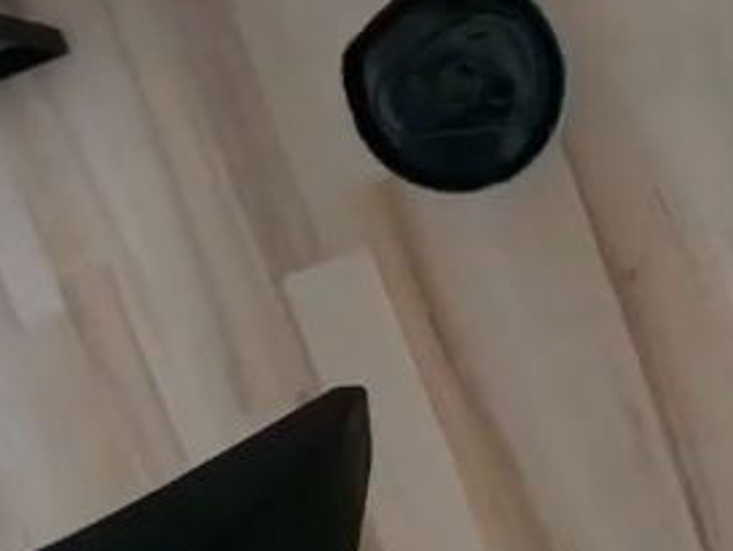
the depth at the surface at (562, 485)? Report lengths in cm. 37.6
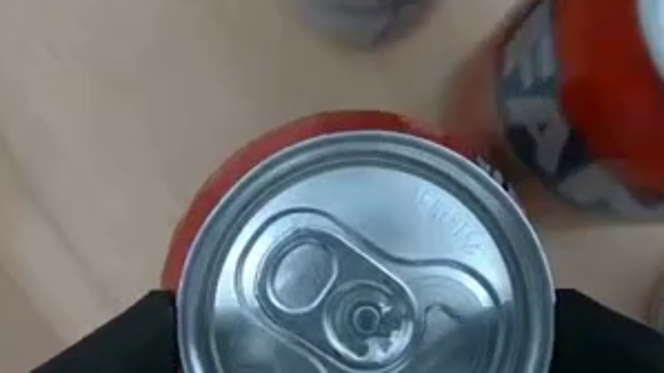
the depth at the surface at (174, 174)? Report lengths in cm. 22.1
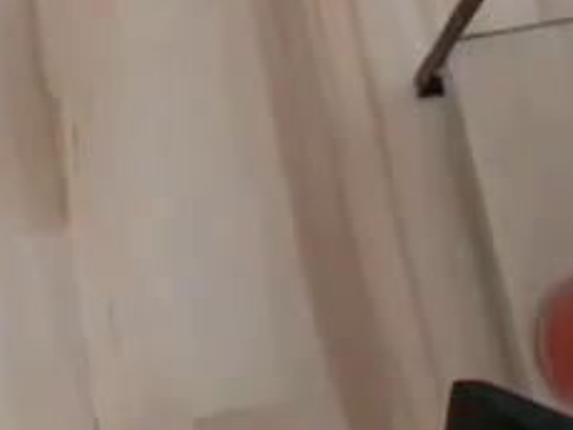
the depth at the surface at (101, 126)? Report lengths in cm. 41.4
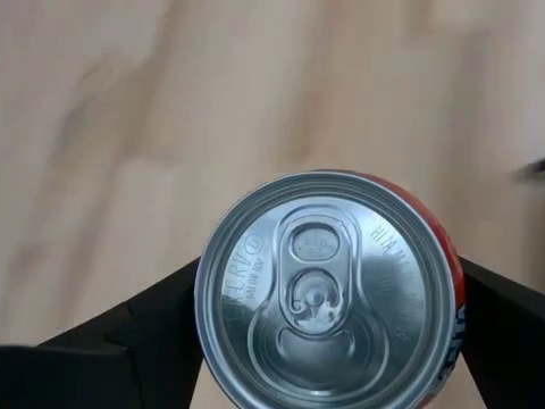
the depth at the surface at (496, 198)? Report lengths in cm. 28.6
